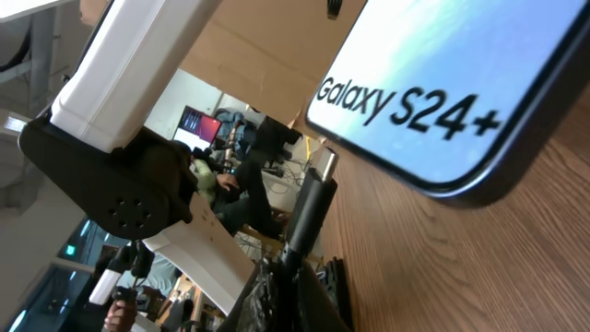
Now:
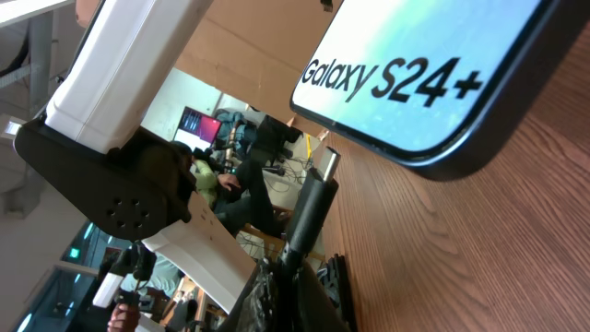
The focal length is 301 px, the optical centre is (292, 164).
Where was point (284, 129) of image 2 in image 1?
[284, 130]
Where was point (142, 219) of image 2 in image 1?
[143, 218]
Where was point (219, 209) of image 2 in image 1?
[218, 209]
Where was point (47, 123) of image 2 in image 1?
[52, 121]
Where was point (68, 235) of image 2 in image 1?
[65, 232]
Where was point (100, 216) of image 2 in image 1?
[101, 215]
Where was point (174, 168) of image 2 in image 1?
[176, 168]
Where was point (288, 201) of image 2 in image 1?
[286, 202]
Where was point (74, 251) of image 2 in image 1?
[70, 248]
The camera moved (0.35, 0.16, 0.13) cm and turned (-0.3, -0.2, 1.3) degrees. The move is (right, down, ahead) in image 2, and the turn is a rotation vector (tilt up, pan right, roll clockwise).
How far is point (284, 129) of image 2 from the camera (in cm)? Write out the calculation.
Same point in image 1: (284, 130)
Lens distortion: small
Without the rotation = (284, 130) rotated by (0.3, 0.2, -1.3) degrees = (284, 129)
Shift in x = 284 − 284 = 0 px, too small to triangulate
Depth by eye ≈ 350.6 cm
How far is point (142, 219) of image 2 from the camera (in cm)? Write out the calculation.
Same point in image 1: (143, 218)
Lens distortion: small
Without the rotation = (143, 218) rotated by (0.3, 0.2, -1.3) degrees = (146, 220)
Shift in x = 146 − 142 = 4 px, too small to triangulate
Depth by eye ≈ 25.3 cm
